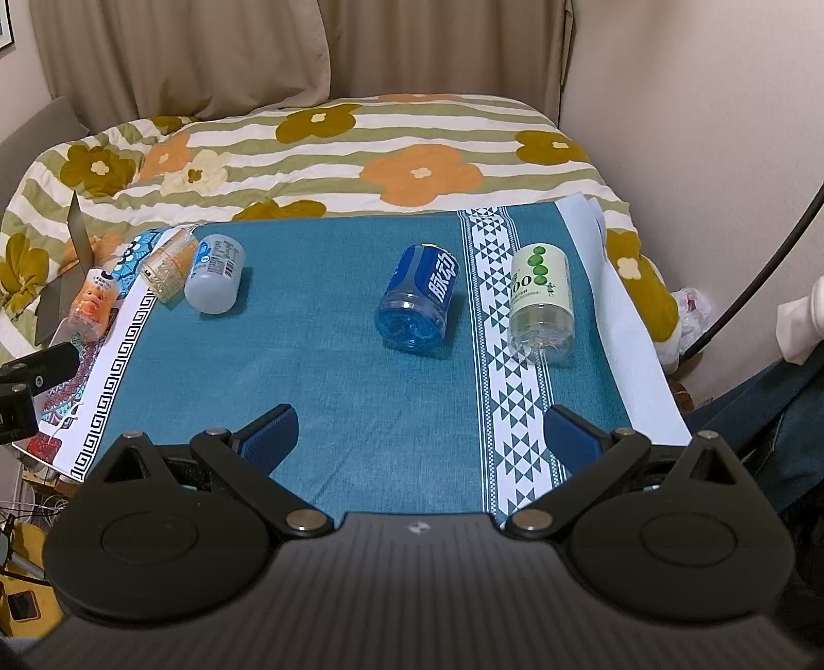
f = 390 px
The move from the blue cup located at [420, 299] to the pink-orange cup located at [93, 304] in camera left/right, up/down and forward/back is 40.3 centimetres left, 0.0 centimetres down and 2.3 centimetres forward.
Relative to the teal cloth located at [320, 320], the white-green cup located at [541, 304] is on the right in the image.
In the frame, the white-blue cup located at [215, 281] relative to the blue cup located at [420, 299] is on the left.
